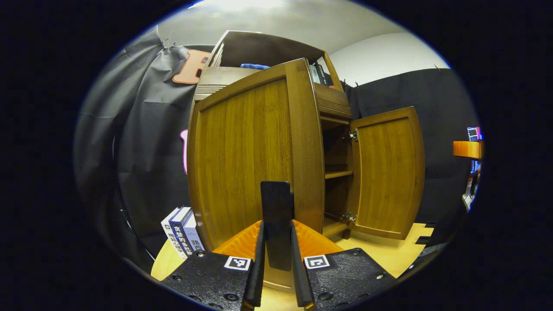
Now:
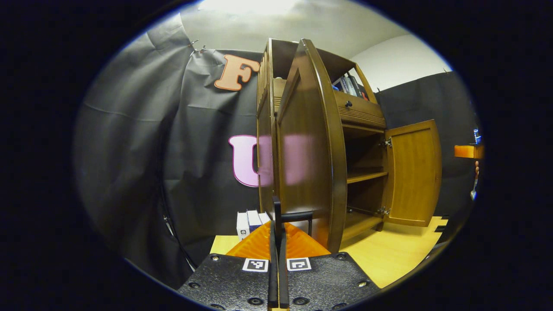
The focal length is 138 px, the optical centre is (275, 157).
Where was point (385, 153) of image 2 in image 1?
[350, 148]
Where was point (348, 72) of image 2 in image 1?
[316, 61]
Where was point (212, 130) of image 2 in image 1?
[163, 124]
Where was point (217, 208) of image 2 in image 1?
[168, 203]
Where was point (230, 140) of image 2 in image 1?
[182, 133]
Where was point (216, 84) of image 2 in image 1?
[174, 78]
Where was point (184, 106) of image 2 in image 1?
[140, 101]
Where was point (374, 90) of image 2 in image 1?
[350, 83]
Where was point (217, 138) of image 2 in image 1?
[169, 131]
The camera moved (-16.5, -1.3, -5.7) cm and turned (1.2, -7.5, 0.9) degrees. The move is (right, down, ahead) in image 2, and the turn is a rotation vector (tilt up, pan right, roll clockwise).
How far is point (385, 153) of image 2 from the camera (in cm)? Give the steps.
Same point in image 1: (350, 148)
Lens distortion: too large to triangulate
Depth ~ 50.6 cm
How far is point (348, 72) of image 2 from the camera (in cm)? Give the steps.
Same point in image 1: (316, 61)
Lens distortion: too large to triangulate
Depth ~ 65.9 cm
